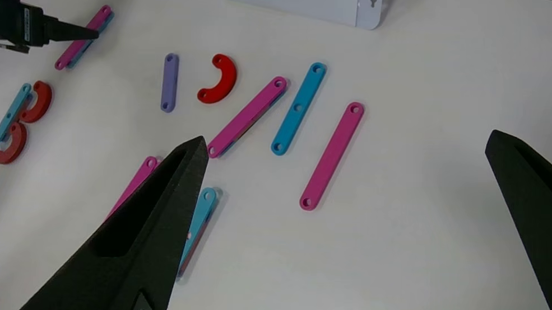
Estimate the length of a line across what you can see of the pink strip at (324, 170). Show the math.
Physical size ≈ 13.1 cm
Edges: (305, 209), (359, 103)
Apparent size = sqrt((359 - 305)^2 + (209 - 103)^2) = 119 px
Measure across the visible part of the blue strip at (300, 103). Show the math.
Physical size ≈ 12.1 cm
Edges: (275, 154), (321, 63)
Apparent size = sqrt((321 - 275)^2 + (154 - 63)^2) = 102 px
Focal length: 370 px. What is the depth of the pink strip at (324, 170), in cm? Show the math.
Distance from the camera = focal length * physical size / apparent size = 370 * 13.1 / 119 = 40.7 cm
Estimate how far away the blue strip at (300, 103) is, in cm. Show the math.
Distance from the camera = focal length * physical size / apparent size = 370 * 12.1 / 102 = 43.9 cm
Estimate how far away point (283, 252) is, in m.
0.387
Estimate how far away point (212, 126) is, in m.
0.462
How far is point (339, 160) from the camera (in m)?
0.395
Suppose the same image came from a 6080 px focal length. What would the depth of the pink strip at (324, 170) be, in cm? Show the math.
Distance from the camera = focal length * physical size / apparent size = 6080 * 13.1 / 119 = 669.3 cm
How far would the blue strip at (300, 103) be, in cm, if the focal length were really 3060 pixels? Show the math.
Distance from the camera = focal length * physical size / apparent size = 3060 * 12.1 / 102 = 363.0 cm
